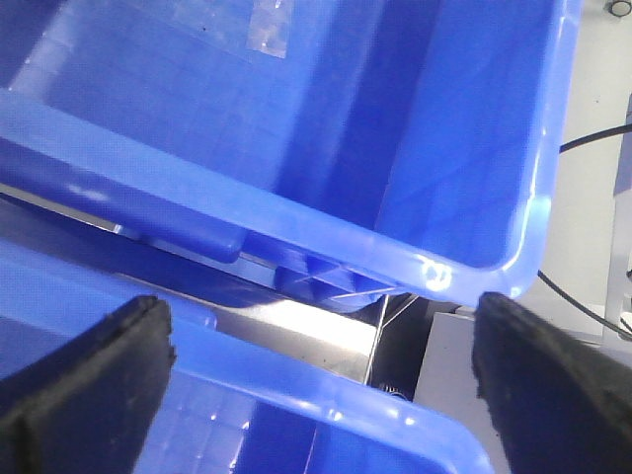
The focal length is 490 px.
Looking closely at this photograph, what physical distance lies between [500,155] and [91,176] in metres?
0.179

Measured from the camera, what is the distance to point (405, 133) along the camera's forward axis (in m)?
0.393

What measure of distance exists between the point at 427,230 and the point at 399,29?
0.222 metres

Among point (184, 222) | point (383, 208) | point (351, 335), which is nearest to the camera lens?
point (184, 222)

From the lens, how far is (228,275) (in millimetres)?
326

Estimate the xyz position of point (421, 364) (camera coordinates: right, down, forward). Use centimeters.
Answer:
(22.9, 32.4, 107.1)

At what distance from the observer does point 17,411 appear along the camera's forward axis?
0.209ft

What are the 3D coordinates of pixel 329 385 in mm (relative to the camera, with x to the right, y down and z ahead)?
(5, 60, 174)

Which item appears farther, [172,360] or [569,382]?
[172,360]

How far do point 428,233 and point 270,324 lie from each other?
12.3 centimetres

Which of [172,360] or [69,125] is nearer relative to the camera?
[172,360]

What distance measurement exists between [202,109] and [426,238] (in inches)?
7.62

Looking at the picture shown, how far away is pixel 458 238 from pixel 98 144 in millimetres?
166

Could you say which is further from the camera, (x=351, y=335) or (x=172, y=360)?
(x=351, y=335)

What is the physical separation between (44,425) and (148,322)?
0.109 feet

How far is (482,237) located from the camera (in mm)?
220

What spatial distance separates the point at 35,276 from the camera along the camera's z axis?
6.50 inches

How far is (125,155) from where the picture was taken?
17.8 cm

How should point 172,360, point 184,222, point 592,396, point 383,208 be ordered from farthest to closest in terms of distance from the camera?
point 383,208, point 184,222, point 172,360, point 592,396

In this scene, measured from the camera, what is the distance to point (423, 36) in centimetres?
42.6

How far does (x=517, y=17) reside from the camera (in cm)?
27.2

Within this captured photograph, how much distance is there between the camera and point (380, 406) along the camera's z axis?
0.579 ft

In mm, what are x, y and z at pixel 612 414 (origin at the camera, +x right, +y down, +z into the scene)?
(43, 29, 71)
